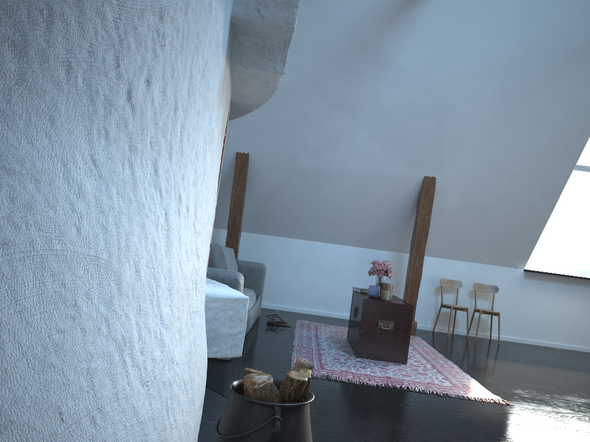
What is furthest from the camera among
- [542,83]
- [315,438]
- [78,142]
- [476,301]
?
[476,301]

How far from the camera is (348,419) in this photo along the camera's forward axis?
8.61 ft

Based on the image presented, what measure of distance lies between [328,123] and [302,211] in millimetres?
1268

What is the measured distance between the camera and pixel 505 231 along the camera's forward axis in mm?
6330

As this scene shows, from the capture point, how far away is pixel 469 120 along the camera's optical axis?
5.50 meters

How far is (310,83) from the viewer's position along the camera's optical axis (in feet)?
17.8

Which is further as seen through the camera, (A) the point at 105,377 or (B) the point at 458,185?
(B) the point at 458,185

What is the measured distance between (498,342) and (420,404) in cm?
379

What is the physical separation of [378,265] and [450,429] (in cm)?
230

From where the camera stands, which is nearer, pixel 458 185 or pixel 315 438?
pixel 315 438

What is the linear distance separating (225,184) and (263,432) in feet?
15.7

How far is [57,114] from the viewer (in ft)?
2.66

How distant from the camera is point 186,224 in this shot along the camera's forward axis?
1191mm

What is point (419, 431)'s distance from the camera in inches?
102

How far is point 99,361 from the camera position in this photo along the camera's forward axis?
2.45 ft

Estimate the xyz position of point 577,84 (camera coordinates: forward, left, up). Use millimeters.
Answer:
(5152, -2844, 1374)

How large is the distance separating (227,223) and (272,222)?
0.60 meters

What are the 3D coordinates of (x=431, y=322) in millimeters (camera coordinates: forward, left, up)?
(6650, -1773, -1323)

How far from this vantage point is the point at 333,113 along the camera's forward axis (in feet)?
18.4

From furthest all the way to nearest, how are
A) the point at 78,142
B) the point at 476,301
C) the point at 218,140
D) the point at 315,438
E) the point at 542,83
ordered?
the point at 476,301 → the point at 542,83 → the point at 315,438 → the point at 218,140 → the point at 78,142

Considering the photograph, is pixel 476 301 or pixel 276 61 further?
pixel 476 301

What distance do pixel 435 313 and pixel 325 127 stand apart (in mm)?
2854

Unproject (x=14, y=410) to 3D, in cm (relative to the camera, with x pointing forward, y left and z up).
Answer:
(58, 32, -22)
